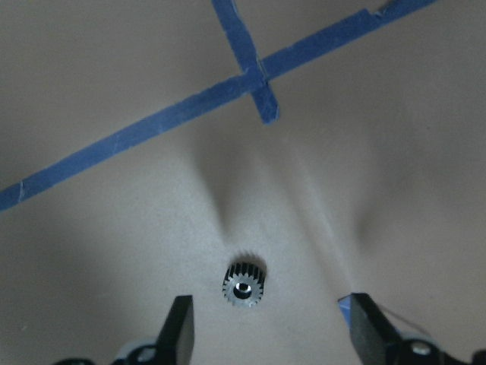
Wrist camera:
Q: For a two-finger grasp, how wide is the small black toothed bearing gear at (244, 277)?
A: 2.0 cm or so.
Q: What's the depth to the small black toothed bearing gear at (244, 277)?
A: About 18.1 cm from the camera.
